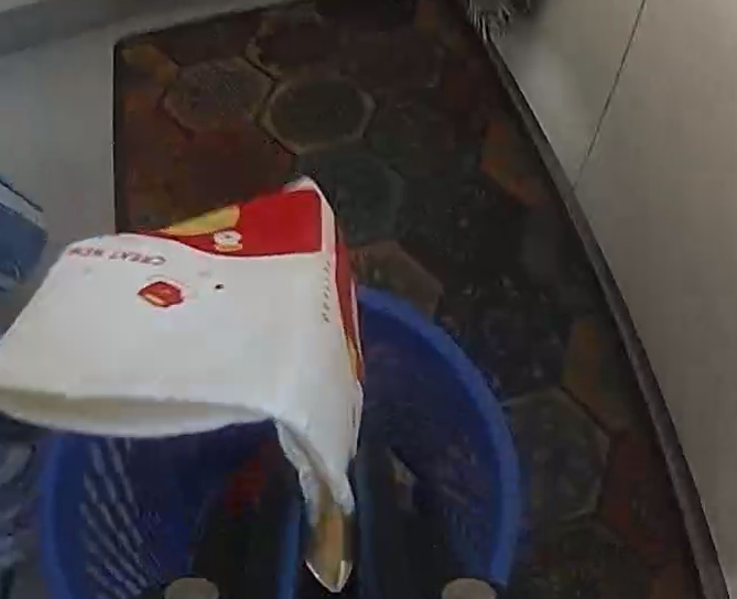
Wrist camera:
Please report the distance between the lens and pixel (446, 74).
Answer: ~78.4 centimetres.
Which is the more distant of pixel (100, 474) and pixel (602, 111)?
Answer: Pixel (602, 111).
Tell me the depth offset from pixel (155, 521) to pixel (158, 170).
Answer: ~27.1 centimetres.
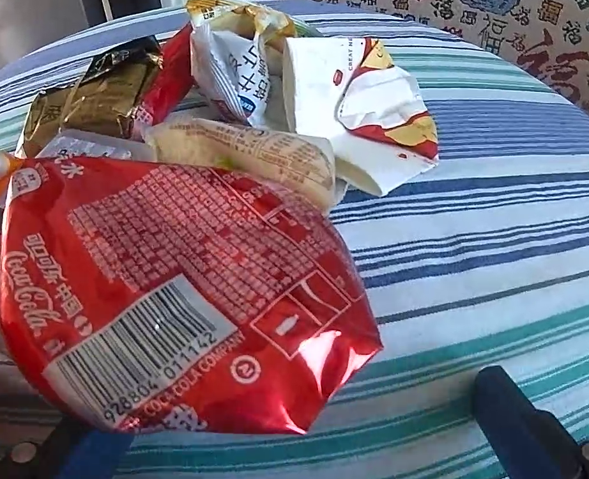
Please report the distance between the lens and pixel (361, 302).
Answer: ~9.0 centimetres.
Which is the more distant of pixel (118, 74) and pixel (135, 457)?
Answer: Pixel (118, 74).
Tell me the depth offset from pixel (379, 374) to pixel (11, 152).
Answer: ~8.2 centimetres.
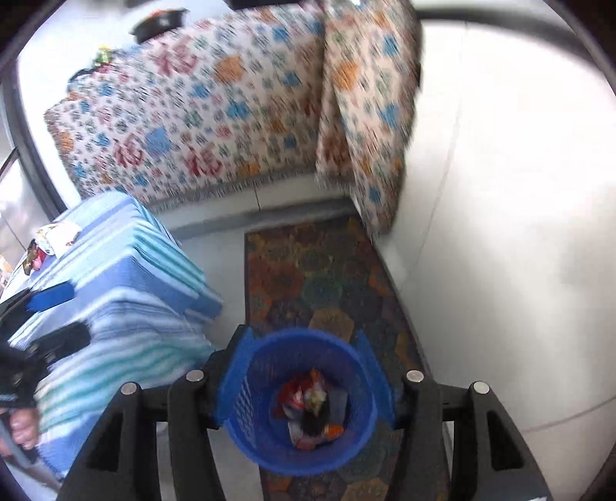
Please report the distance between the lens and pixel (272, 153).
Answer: ~67.5 centimetres.
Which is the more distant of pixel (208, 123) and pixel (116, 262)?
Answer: Pixel (208, 123).
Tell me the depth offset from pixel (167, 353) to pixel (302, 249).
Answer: ~53.4 centimetres.
